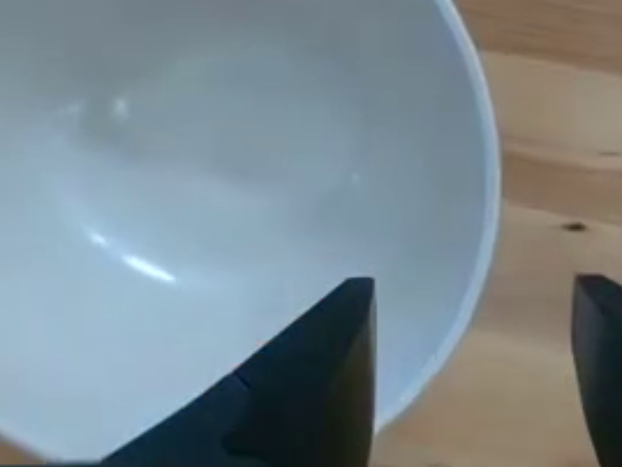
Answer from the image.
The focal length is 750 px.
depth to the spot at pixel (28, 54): 0.204 metres.
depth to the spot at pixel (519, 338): 0.241 metres.
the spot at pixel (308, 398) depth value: 0.071 metres.
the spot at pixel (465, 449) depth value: 0.258 metres.
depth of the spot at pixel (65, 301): 0.218 metres.
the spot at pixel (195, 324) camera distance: 0.228 metres.
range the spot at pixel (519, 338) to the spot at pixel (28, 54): 0.167 metres.
